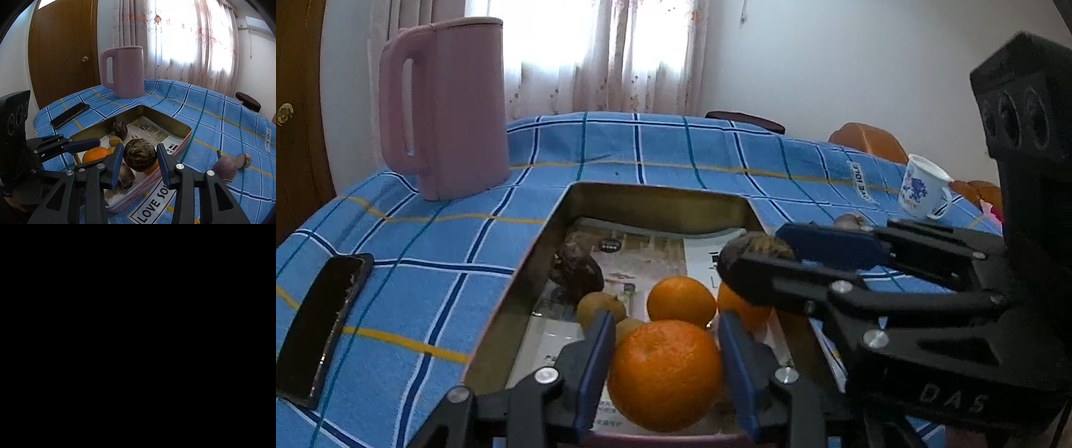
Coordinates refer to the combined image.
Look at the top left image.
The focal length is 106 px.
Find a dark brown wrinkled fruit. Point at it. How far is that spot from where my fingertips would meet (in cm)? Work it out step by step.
Where the fingertips would meet: pixel (140, 147), depth ≈ 12.9 cm
Dark brown wrinkled fruit: pixel (139, 157), depth ≈ 10.8 cm
Ahead = object depth - fingertip depth = 10.8 - 12.9 = -2.1 cm
Right of the fingertips ≈ -0.1 cm
Down from the fingertips ≈ 0.4 cm
Total distance = √(ahead² + right² + down²) = √((-2.1)² + (-0.1)² + 0.4²) = 2.1 cm
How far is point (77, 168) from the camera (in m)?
0.089
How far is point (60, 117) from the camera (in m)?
0.305
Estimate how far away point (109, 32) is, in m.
0.698
